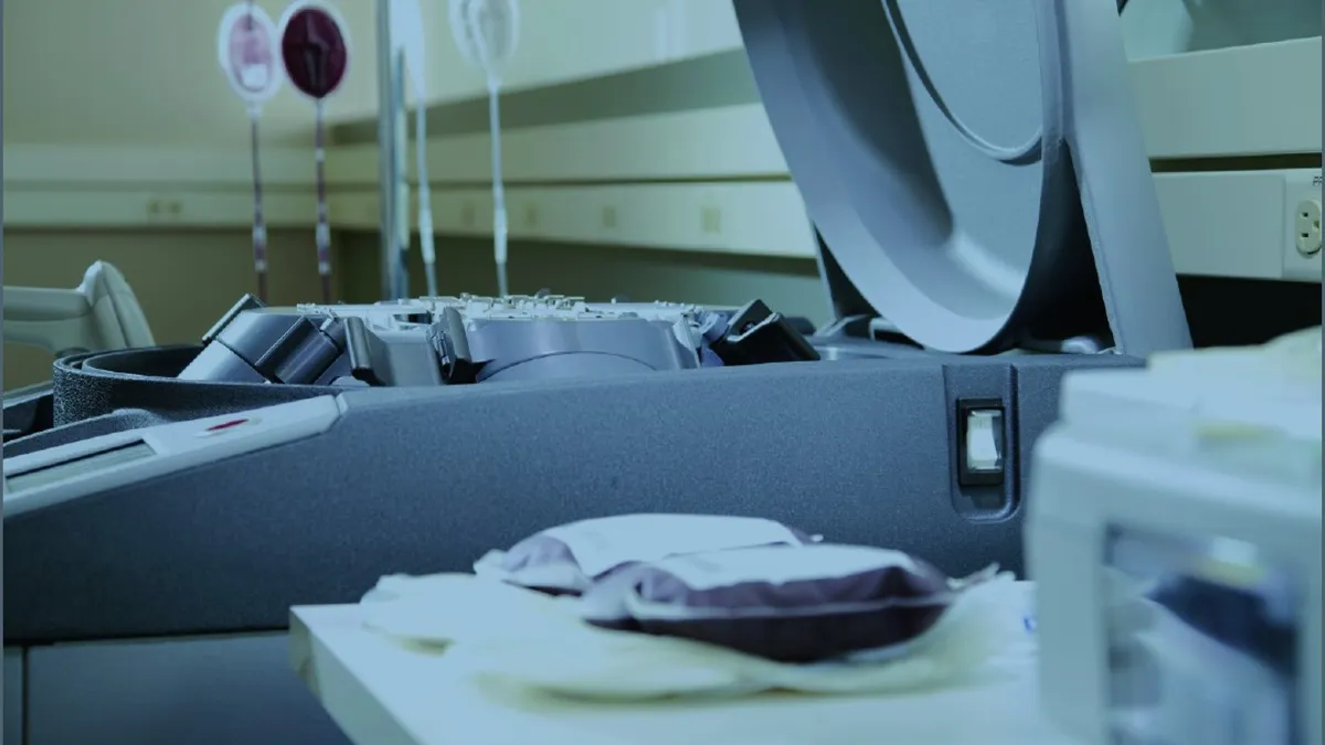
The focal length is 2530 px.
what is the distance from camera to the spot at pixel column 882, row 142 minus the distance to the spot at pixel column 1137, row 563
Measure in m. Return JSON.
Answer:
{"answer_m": 0.601}
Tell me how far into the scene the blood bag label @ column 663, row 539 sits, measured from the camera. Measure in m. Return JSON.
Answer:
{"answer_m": 0.970}
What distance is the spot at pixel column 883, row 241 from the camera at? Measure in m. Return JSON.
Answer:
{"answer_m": 1.394}
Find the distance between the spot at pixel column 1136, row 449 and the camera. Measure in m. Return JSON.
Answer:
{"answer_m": 0.798}
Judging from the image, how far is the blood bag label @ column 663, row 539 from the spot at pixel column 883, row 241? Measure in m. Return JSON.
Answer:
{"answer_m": 0.462}
